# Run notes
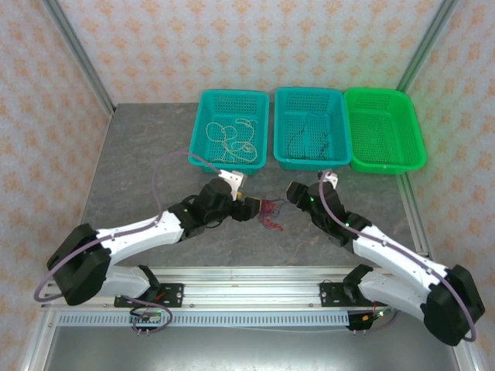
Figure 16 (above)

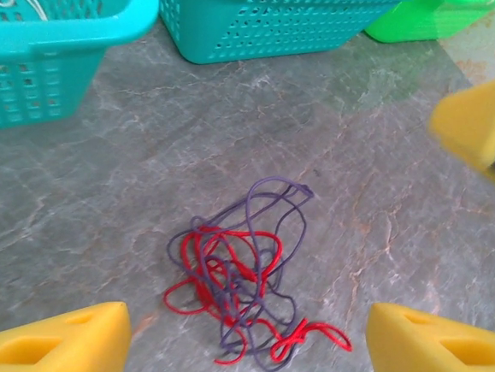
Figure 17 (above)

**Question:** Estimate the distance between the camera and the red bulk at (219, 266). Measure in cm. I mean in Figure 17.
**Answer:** Roughly 22.1 centimetres from the viewpoint.

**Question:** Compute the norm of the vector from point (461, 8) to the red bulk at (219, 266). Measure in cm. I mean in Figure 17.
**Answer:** Roughly 41.0 centimetres in a straight line.

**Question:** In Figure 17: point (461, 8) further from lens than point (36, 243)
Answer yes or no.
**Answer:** Yes.

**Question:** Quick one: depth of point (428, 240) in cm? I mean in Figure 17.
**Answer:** That's 31.3 centimetres.

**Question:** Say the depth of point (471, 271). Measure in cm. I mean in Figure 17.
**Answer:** About 31.7 centimetres from the camera.

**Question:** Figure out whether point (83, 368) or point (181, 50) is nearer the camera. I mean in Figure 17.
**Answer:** Point (83, 368) is the nearer one.

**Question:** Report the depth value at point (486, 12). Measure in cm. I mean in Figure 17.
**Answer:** 44.9 centimetres, roughly.

